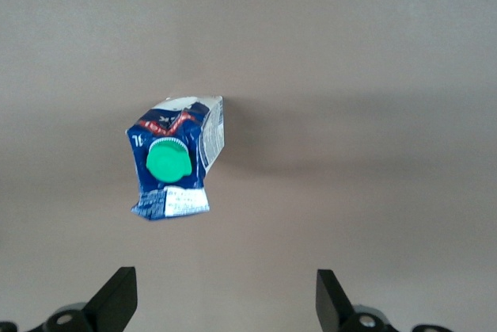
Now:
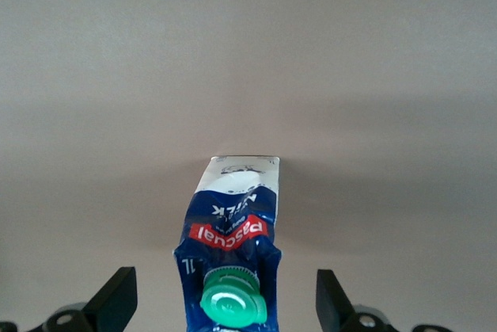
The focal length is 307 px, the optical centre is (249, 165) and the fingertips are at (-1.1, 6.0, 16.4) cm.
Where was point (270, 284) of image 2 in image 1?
[194, 151]
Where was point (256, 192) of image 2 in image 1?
[192, 105]
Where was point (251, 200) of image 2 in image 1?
[187, 108]
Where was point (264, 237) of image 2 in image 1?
[191, 121]
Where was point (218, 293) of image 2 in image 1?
[158, 154]
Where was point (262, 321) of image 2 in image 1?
[189, 172]
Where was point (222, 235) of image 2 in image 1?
[165, 129]
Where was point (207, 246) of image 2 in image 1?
[152, 131]
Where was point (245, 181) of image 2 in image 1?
[187, 102]
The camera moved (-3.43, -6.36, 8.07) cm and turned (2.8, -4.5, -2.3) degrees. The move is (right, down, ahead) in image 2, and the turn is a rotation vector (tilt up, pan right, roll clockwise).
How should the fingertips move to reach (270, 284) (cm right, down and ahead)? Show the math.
Same point in image 1: (194, 151)
Lens distortion: small
With the camera's turn undone = (194, 151) rotated by (-2.8, 4.5, 2.3) degrees = (219, 164)
Parallax in y = 164 - 284 = -120 px
Pixels from centre = 164 - 165 = -1 px
Depth = (focal length × move down - pixels from centre × move ahead) / parallax = (307 × (-6.36) - (-1) × 8.07) / (-120) = (-1952.52 - (-8.07)) / (-120) = -1944.45 / (-120) = 16.2 cm
Right of the camera = (x - centre x) × depth / focal length = (270 - 249) × 16.2 / 307 = 1.1 cm
Down from the camera = (y - centre y) × depth / focal length = (284 - 165) × 16.2 / 307 = 6.3 cm
From the fingertips = (right, down, depth) - fingertips = (1.1, 6.3, 16.2) - (-1.1, 6.0, 16.4) = (2.2, 0.3, -0.2) cm
Is that point where the fingertips would close? maybe
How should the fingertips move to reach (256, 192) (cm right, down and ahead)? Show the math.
Same point in image 1: (192, 105)
Lens distortion: small
With the camera's turn undone = (192, 105) rotated by (-2.8, 4.5, 2.3) degrees = (219, 119)
Parallax in y = 119 - 192 = -73 px
Pixels from centre = 119 - 165 = -46 px
Depth = (focal length × move down - pixels from centre × move ahead) / parallax = (307 × (-6.36) - (-46) × 8.07) / (-73) = (-1952.52 - (-371.22)) / (-73) = -1581.3 / (-73) = 21.7 cm
Right of the camera = (x - centre x) × depth / focal length = (256 - 249) × 21.7 / 307 = 0.5 cm
Down from the camera = (y - centre y) × depth / focal length = (192 - 165) × 21.7 / 307 = 1.9 cm
From the fingertips = (right, down, depth) - fingertips = (0.5, 1.9, 21.7) - (-1.1, 6.0, 16.4) = (1.6, -4.1, 5.3) cm
Is that point where the fingertips would close? no
